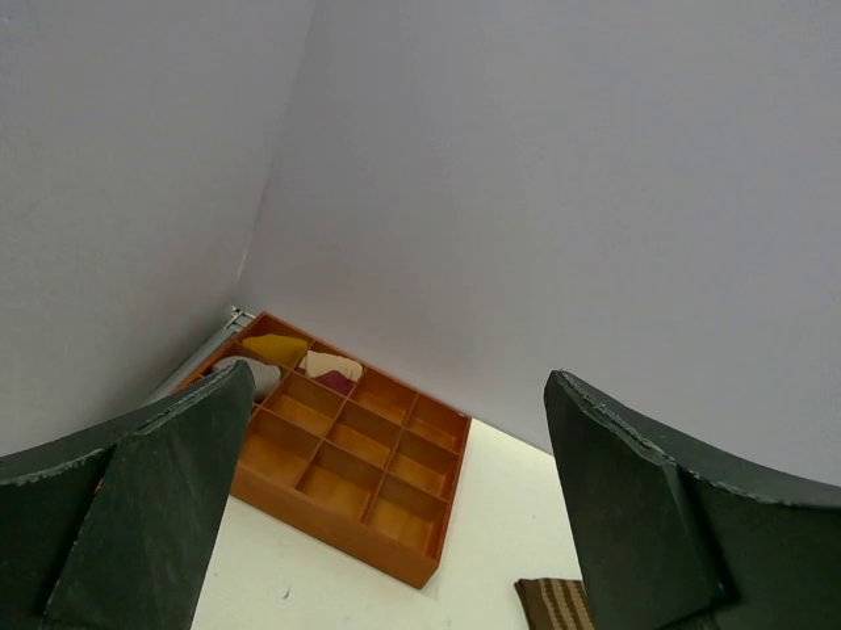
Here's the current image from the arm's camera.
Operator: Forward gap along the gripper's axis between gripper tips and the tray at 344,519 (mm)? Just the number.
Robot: 97
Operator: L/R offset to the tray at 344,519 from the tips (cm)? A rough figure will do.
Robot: left 7
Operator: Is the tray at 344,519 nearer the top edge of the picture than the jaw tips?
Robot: no
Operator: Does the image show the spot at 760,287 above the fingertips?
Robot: yes
